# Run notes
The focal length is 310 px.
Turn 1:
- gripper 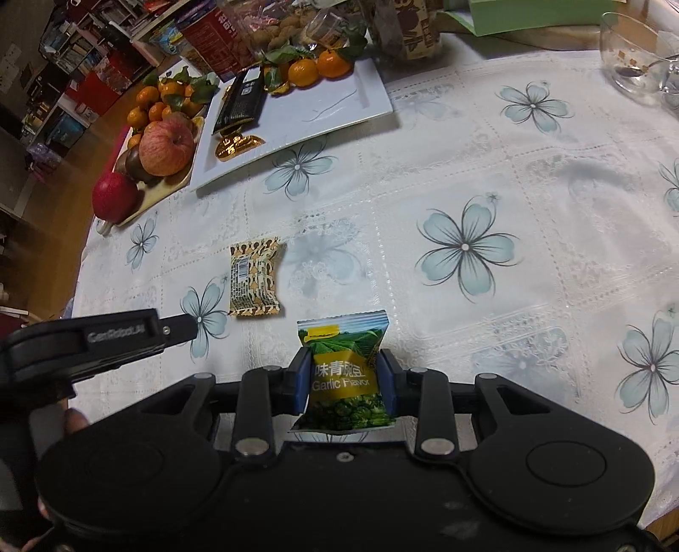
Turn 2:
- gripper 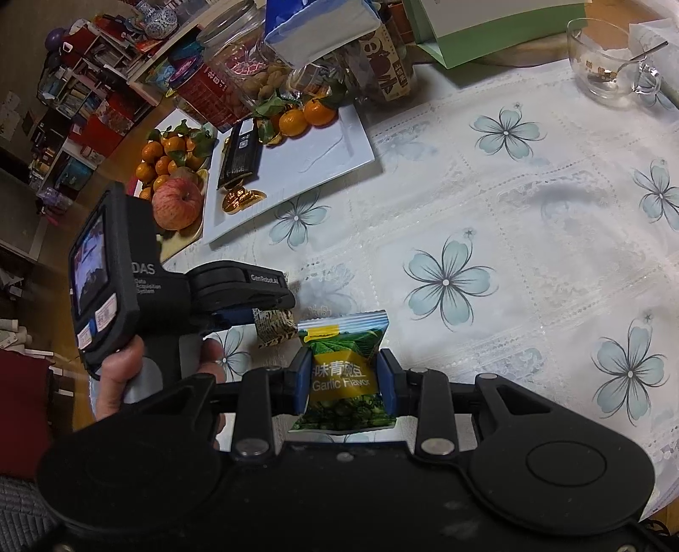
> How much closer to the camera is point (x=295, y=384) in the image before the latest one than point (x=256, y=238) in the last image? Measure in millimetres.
271
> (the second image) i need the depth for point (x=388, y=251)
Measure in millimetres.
293
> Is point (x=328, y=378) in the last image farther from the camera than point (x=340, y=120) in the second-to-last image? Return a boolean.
False
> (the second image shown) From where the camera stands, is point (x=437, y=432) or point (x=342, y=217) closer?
point (x=437, y=432)
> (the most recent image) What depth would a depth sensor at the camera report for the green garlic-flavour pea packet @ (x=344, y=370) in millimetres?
136
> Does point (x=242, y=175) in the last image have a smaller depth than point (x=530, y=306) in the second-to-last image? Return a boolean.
False
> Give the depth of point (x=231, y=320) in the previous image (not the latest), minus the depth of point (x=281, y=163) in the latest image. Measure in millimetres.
-124
